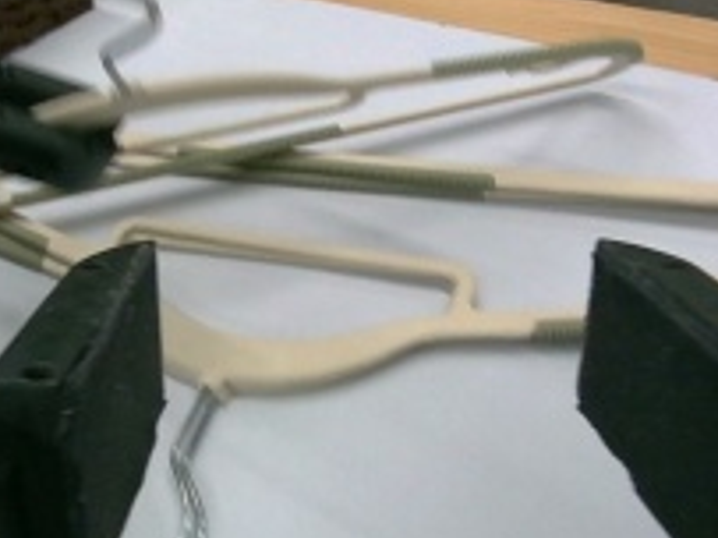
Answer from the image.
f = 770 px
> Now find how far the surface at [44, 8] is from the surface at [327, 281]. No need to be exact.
Approximately 12in.
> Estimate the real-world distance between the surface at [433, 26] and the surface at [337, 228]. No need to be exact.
Approximately 7in.
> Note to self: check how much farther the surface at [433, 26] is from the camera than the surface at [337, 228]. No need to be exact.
Approximately 4in.
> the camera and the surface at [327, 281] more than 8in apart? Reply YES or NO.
YES.
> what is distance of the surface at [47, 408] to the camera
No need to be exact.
Approximately 3in.
